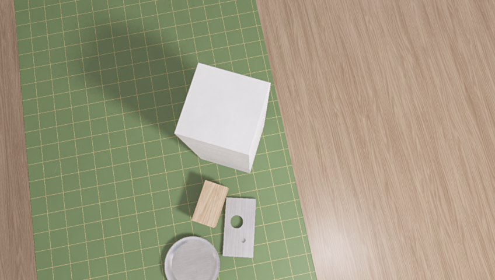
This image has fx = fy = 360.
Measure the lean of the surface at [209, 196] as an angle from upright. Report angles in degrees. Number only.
90
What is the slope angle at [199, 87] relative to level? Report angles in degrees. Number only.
0
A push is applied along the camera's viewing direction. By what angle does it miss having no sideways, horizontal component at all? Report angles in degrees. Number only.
11
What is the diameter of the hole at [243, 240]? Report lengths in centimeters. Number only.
1
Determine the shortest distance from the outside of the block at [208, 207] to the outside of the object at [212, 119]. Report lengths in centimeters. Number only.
4
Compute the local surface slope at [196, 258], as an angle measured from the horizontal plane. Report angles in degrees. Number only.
0
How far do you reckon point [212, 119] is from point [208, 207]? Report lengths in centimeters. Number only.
24
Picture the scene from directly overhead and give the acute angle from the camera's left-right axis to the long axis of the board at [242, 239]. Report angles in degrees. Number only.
87
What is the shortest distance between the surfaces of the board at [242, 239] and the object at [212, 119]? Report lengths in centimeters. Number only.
5
